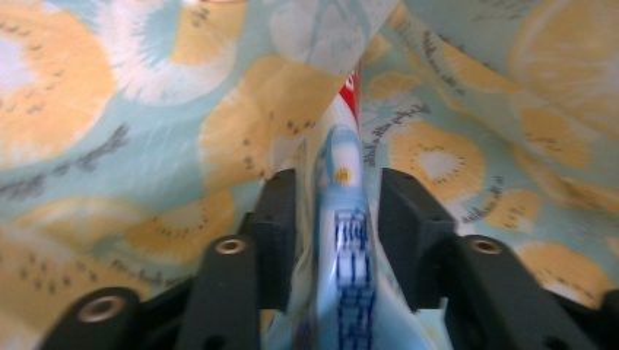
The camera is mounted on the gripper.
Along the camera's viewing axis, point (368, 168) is 14.8 cm out.
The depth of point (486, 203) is 14.3 cm.
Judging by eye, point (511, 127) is 16.4 cm from the camera.
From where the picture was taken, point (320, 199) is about 8.5 cm away.
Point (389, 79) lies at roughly 17.7 cm from the camera.
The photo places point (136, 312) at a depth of 5.6 cm.
